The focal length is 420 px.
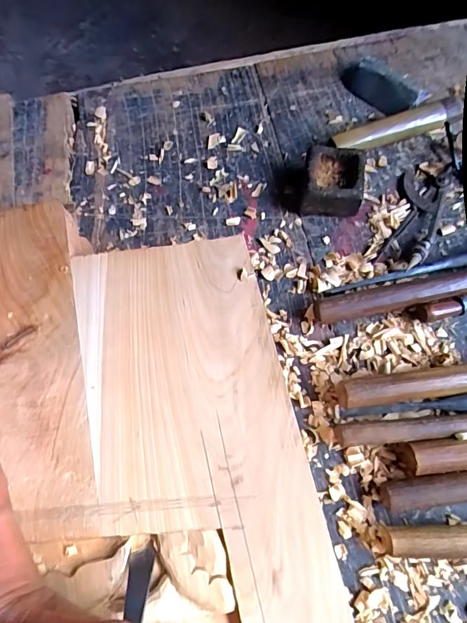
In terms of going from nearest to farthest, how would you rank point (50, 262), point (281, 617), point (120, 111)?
1. point (281, 617)
2. point (50, 262)
3. point (120, 111)

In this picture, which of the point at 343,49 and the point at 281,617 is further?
the point at 343,49

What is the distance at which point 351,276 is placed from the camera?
0.317 m

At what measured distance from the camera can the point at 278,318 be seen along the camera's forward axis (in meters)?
0.309

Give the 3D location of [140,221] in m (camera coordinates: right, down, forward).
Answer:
(-0.075, -0.072, 0.340)

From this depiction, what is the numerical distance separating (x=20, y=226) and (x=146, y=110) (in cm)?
18.5

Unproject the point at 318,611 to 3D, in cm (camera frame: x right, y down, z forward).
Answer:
(3.9, 13.6, 19.2)

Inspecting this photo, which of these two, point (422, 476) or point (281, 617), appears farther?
point (422, 476)

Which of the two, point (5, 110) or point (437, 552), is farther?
point (5, 110)

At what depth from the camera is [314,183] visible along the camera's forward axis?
31.8 cm

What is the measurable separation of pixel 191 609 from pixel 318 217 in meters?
0.271

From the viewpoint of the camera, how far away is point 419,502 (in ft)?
0.814

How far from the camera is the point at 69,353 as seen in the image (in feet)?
0.783

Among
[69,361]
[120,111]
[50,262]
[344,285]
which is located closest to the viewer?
[69,361]

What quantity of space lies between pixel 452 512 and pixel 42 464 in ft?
0.784

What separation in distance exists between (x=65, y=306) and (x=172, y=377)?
0.079 m

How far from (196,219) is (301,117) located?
0.138 meters

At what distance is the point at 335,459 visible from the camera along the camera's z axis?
274 millimetres

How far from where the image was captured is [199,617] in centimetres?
20.1

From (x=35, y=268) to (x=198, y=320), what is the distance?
107mm

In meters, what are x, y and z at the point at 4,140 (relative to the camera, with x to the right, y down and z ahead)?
(-0.203, -0.151, 0.376)

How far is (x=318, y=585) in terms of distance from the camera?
19.5 centimetres

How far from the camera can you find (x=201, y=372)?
23.2 centimetres
